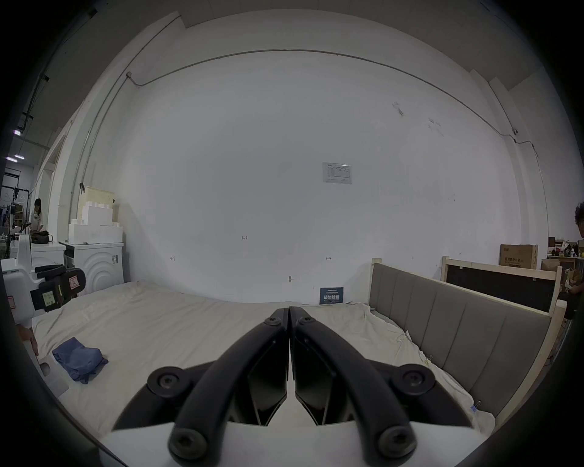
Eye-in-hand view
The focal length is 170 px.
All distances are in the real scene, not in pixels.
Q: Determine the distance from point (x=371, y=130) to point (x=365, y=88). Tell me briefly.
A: Straight-line distance, point (x=371, y=130) to point (x=365, y=88): 56 cm.
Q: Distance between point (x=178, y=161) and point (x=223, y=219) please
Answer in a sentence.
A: Point (x=223, y=219) lies at a distance from point (x=178, y=161) of about 72 cm.
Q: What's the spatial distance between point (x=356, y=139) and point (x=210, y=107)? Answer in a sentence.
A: A string stretched from point (x=356, y=139) to point (x=210, y=107) would measure 136 cm.
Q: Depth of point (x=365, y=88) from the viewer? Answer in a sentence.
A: Point (x=365, y=88) appears at a camera distance of 122 cm.
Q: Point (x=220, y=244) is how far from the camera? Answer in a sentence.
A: Point (x=220, y=244) sits 121 cm from the camera.
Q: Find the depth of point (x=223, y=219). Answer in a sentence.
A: The camera sees point (x=223, y=219) at a depth of 121 cm.
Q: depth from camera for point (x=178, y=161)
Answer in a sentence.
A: The camera is separated from point (x=178, y=161) by 122 cm.
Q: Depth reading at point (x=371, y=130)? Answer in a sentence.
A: Looking through the camera, point (x=371, y=130) is about 121 cm away.
